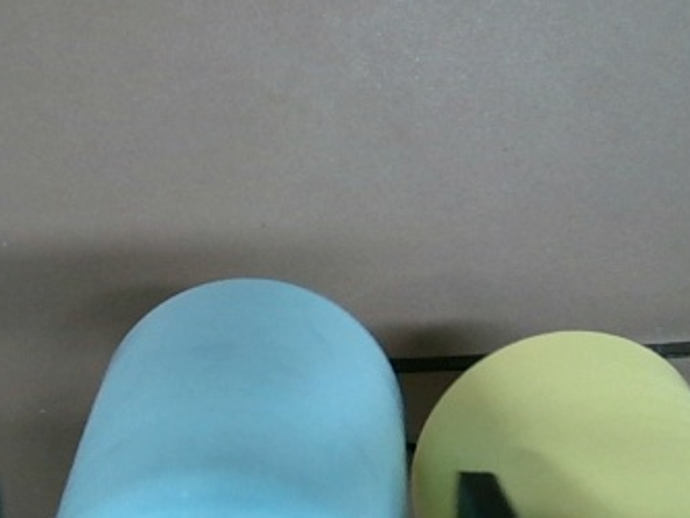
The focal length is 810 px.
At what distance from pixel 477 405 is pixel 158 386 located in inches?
2.91

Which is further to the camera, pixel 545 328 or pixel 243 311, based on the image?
pixel 545 328

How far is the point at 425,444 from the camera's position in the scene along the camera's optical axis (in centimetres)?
19.5

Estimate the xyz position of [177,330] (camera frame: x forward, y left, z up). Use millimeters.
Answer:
(169, 36, -15)

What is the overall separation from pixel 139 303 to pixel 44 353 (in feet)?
0.122

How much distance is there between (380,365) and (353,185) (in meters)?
0.103

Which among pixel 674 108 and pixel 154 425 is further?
pixel 674 108

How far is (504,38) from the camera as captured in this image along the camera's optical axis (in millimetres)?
276

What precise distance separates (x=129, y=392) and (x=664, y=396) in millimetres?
113

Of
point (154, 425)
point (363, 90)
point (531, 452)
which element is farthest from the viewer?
point (363, 90)

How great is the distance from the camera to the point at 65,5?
0.846 ft

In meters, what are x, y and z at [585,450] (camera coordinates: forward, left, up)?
(0.163, -0.046, -0.037)

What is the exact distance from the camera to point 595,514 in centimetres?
15.0

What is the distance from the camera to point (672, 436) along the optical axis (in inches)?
6.57

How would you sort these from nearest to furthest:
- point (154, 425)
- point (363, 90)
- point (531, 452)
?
point (154, 425), point (531, 452), point (363, 90)

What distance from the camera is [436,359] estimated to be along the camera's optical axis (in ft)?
0.945

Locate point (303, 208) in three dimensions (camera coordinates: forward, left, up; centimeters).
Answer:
(27.6, 1.5, 1.8)

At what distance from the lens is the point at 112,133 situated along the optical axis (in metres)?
0.266

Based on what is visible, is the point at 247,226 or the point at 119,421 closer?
the point at 119,421

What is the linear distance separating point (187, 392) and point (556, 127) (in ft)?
0.600

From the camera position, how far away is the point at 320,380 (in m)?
0.159

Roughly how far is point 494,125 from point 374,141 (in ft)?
0.139

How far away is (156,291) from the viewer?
0.275m
